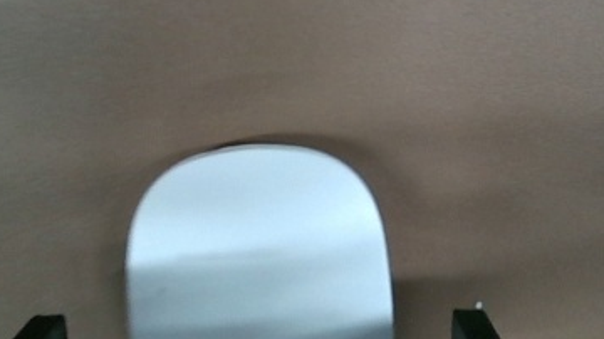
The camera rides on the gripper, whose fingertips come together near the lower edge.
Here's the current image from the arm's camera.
> fingertips—the mouse at (260, 307) distance? In cm, please.
1.8
